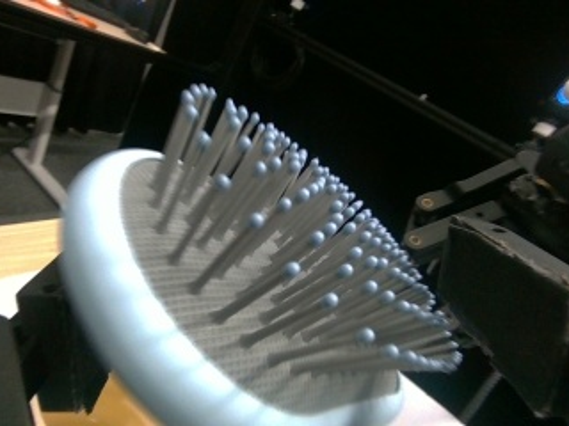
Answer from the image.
The point at column 406, row 102 lies at roughly 119.4 cm from the camera.
Looking through the camera, the point at column 233, row 27 is about 137.4 cm away.
Seen from the camera, the point at column 509, row 66 lies further off than the point at column 20, row 272 by about 74.9 cm.
Comparing how far the point at column 50, row 91 and the point at column 518, row 141 are from the camera, the nearer is the point at column 518, row 141.
distance from the point at column 50, row 91 to the point at column 509, row 66 is roughly 160.6 cm
The straight-line distance between the point at column 20, row 272 and the point at column 233, row 27 is 124.6 cm.
As the crow flies, the point at column 54, row 132 to the point at column 518, row 141 is 209.4 cm.
Along the camera's viewing axis, the point at column 54, row 132 is 198.8 cm out.
